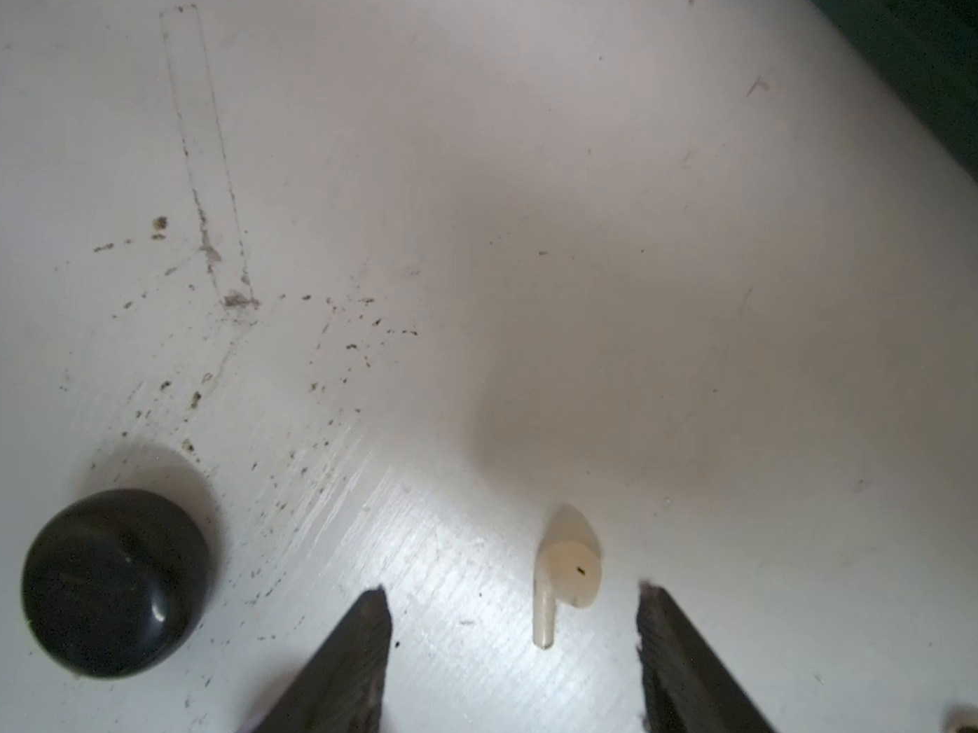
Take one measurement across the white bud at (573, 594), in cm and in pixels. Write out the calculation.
Actual size ≈ 1.8 cm
Edge pixels: (533, 594), (596, 595)
Size in the image = √((596 - 533)² + (595 - 594)²) = 63 px
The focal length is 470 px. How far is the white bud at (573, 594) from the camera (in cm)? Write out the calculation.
Distance = focal length × actual size / size in the image = 470 × 1.8 / 63 = 13.4 cm
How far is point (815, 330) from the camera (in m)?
0.132
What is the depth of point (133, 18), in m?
0.140
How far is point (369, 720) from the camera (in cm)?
8.6
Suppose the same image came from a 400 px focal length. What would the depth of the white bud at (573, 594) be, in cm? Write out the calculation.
Distance = focal length × actual size / size in the image = 400 × 1.8 / 63 = 11.4 cm
